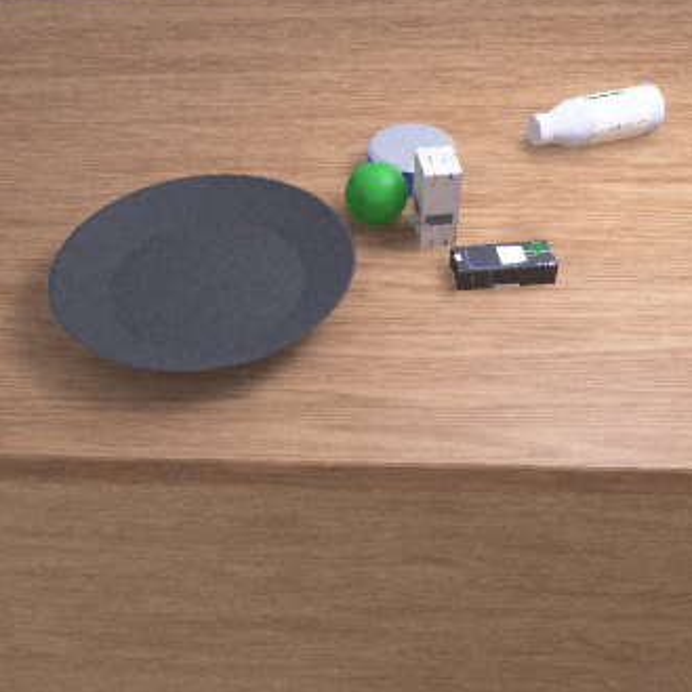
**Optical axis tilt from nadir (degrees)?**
45 degrees.

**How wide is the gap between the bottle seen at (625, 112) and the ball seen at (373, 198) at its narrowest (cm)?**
16.1 cm.

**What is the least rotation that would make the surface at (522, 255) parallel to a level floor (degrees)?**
1 degree.

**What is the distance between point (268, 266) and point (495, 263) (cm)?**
18.9 cm.

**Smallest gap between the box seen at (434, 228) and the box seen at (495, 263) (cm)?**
2.7 cm.

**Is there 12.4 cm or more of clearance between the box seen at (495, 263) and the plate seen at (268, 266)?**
No.

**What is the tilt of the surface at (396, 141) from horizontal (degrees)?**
0 degrees.

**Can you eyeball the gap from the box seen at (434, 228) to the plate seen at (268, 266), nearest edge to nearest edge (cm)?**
6.3 cm.

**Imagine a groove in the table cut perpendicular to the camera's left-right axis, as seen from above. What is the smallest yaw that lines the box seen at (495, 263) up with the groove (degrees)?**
85 degrees.

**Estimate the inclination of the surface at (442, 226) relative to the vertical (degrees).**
0 degrees.

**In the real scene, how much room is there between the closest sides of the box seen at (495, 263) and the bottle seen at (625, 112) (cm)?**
15.7 cm.

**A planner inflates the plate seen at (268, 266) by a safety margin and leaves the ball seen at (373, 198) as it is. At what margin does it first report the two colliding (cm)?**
1.7 cm.

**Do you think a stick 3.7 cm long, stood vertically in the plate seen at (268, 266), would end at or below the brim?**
No.

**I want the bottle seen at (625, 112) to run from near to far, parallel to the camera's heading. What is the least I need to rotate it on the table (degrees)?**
73 degrees.

